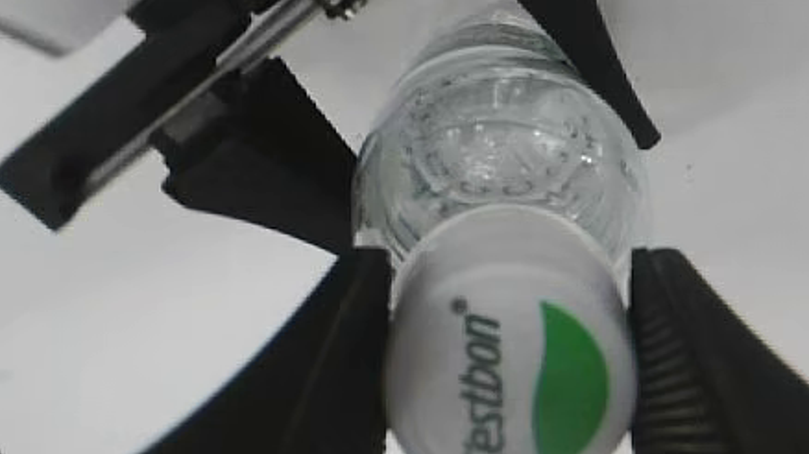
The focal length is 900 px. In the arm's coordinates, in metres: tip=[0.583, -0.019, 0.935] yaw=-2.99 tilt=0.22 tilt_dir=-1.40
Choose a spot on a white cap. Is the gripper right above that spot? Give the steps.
White cap: pixel (510, 353)
Going straight down, the gripper lands at: (512, 318)
Offset right in the image ~ -0.002 m
Offset up in the image ~ 0.003 m
Image right, in the arm's axes = (cos(yaw), sin(yaw)) = (cos(-2.99), sin(-2.99)) = (-0.989, -0.151)
Image up, in the arm's axes = (-sin(yaw), cos(yaw)) = (0.151, -0.989)
Move = offset right * image right + offset up * image up = -0.002 * (-0.989, -0.151) + 0.003 * (0.151, -0.989) = (0.002, -0.003) m
New position = tip + move = (0.583, -0.019) + (0.002, -0.003) = (0.585, -0.022) m
Distance to move = sqrt(0.002**2 + (-0.003)**2) = 0.004 m
Lined up (within 0.02 m)? 0.004 < 0.02, so yes
